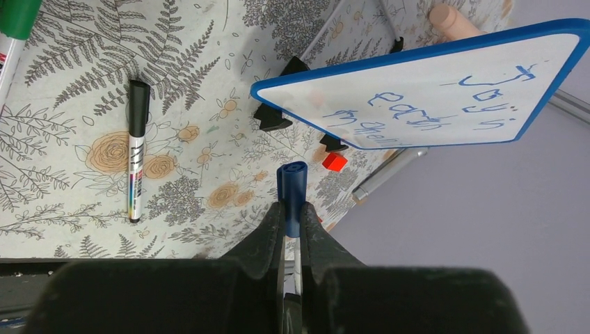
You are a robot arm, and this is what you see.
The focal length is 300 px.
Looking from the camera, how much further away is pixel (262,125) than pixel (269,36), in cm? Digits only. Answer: 4.3
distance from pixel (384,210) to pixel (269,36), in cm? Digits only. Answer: 63.2
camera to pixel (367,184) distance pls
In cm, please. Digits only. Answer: 68.6
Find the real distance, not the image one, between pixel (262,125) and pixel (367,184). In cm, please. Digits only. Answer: 45.0
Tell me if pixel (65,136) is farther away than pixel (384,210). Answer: no
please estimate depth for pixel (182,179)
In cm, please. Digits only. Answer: 29.1
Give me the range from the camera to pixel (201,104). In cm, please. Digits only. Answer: 24.5
